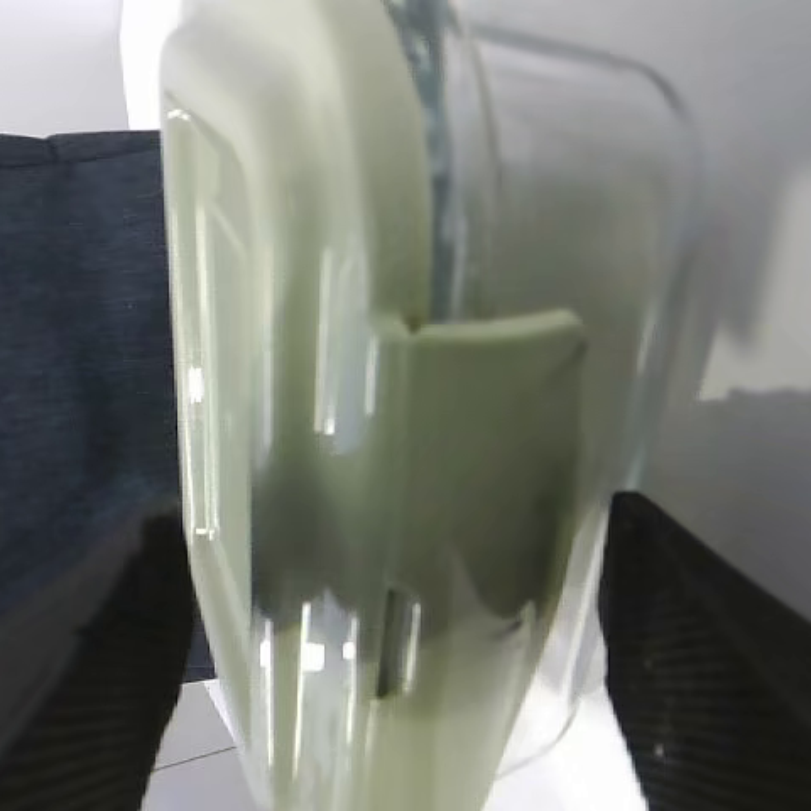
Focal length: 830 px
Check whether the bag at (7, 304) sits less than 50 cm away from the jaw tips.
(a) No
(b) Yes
(b) Yes

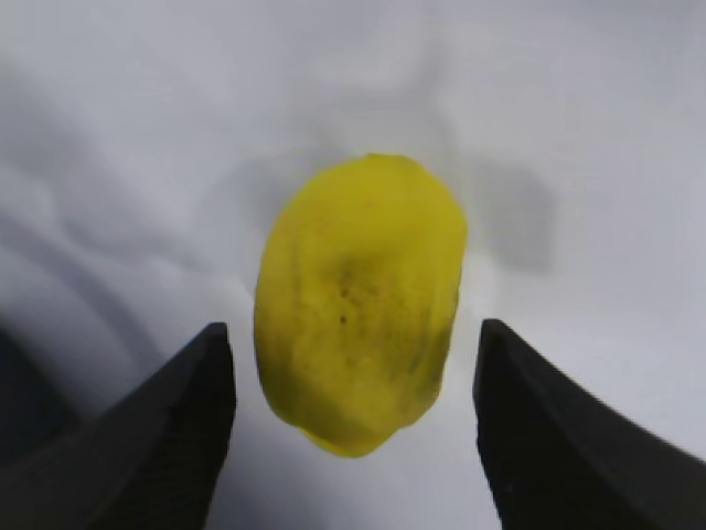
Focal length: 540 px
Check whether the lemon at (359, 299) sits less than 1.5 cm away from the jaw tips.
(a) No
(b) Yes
(a) No

